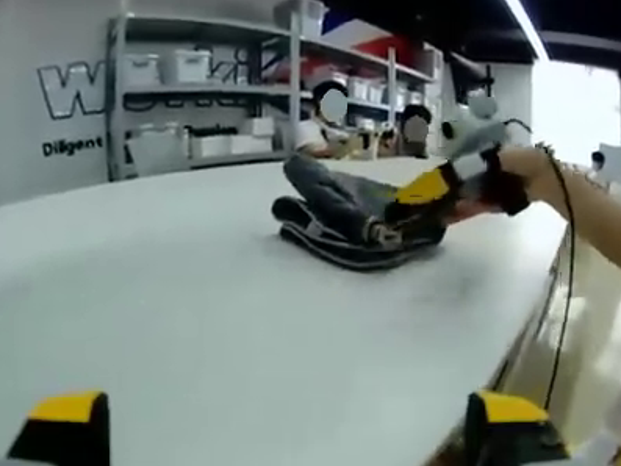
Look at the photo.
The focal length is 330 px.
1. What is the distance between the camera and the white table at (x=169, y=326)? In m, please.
~0.241 m
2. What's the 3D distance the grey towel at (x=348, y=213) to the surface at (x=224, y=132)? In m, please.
~2.963 m
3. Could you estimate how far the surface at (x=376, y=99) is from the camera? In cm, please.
~367.6 cm
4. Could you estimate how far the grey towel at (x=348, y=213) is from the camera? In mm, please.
~356 mm
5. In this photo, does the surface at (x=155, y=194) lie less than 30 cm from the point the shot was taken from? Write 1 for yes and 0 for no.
0
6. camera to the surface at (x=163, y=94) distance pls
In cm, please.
~248.3 cm
